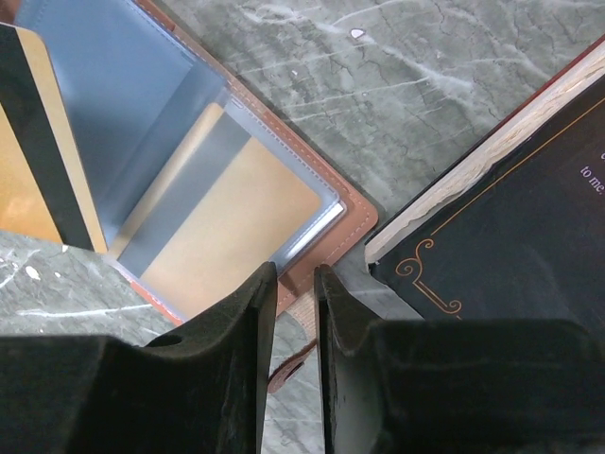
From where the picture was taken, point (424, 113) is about 13 centimeters away.
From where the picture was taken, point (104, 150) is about 15 centimeters away.
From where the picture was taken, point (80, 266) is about 18 centimeters away.
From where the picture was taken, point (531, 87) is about 12 centimeters away.
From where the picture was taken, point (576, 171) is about 11 centimeters away.
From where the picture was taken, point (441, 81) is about 12 centimeters away.
